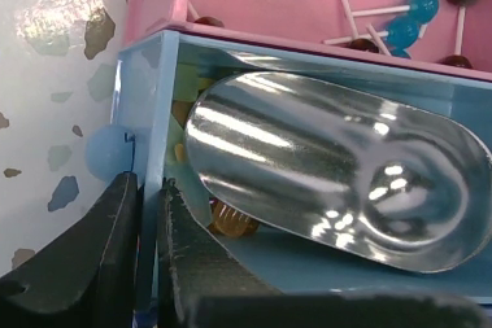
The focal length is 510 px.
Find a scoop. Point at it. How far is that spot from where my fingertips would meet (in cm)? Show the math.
Where the fingertips would meet: pixel (147, 186), depth ≈ 14.8 cm
Scoop: pixel (379, 179), depth ≈ 18.9 cm
Forward = object depth - fingertip depth = 18.9 - 14.8 = 4.1 cm
Right of the fingertips ≈ 8.5 cm
Down from the fingertips ≈ 0.4 cm
Distance = sqrt(forward^2 + right^2 + down^2) = sqrt(4.1^2 + 8.5^2 + 0.4^2) = 9.4 cm
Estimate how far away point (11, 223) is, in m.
0.195
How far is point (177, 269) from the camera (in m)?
0.081
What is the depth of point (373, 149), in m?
0.189
